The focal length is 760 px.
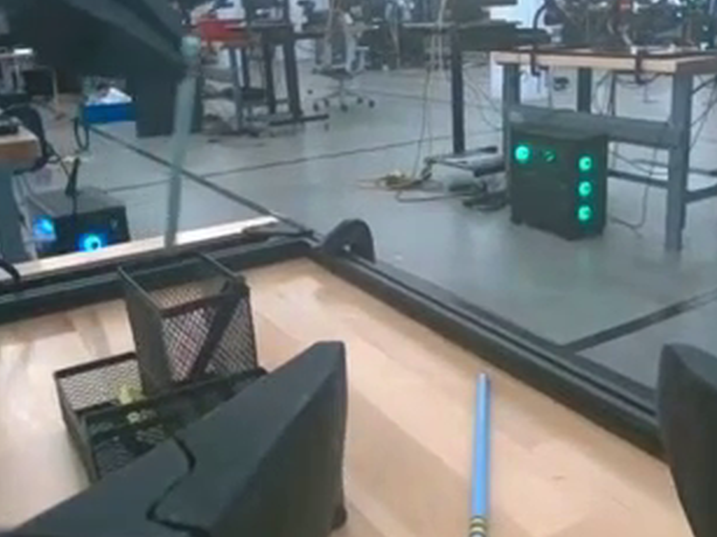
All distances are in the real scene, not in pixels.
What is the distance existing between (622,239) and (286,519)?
3558 mm

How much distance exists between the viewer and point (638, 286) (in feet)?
9.493

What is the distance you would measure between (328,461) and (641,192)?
3.957 metres

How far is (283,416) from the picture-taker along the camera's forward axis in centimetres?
7.8

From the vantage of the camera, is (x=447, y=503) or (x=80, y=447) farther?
(x=80, y=447)

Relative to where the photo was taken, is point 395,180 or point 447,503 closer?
point 447,503

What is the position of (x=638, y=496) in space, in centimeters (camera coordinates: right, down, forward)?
(15.2, 12.3, 39.4)

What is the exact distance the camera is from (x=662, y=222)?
11.541 ft

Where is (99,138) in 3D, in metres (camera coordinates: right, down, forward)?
(-1.785, -0.906, 5.472)

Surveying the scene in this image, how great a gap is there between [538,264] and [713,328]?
34.19 inches

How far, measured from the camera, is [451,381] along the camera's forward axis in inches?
21.25

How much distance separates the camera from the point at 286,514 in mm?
73

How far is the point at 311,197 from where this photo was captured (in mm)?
4255

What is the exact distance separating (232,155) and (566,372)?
4.854 m

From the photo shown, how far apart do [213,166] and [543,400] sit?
4630 mm

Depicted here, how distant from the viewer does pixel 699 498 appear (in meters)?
0.090

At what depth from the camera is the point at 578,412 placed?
48.0cm

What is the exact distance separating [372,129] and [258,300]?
15.634ft

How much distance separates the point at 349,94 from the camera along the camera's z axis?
5471 mm

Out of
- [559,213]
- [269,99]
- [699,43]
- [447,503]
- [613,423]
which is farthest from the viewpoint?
[269,99]

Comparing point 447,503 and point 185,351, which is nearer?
point 447,503

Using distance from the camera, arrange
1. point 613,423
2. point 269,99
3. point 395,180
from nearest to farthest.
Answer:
point 613,423
point 395,180
point 269,99

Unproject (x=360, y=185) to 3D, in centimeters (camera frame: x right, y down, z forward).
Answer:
(2.6, -48.4, 443.0)
